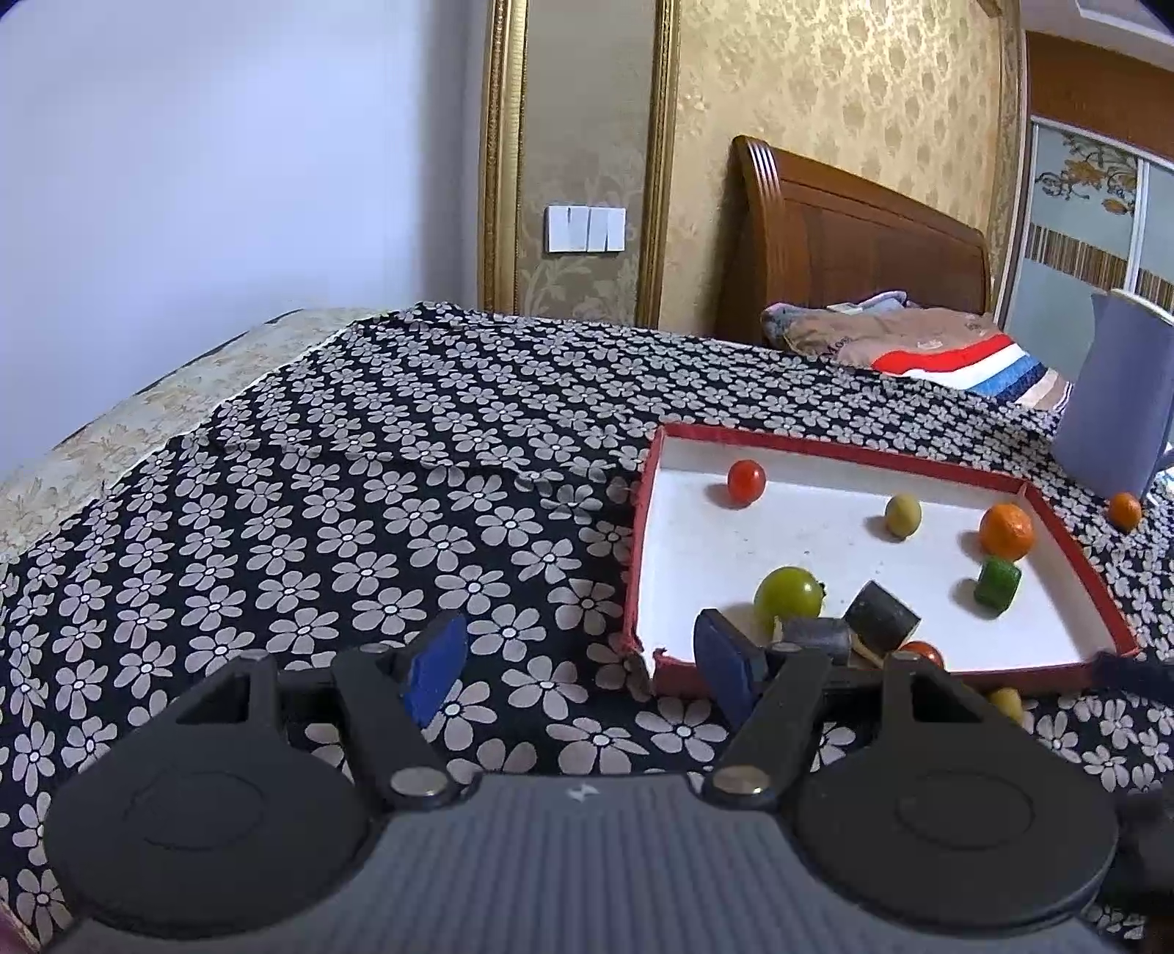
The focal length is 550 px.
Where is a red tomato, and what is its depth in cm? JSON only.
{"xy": [748, 478], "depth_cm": 33.8}
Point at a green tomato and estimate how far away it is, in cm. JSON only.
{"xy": [789, 594], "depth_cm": 24.0}
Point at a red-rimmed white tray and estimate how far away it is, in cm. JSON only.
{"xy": [703, 551], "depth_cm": 30.7}
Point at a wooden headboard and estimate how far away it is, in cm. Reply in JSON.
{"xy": [821, 233], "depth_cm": 124.3}
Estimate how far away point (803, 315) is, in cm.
116.1
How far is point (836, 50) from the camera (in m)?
1.080
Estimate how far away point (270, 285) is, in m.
0.777
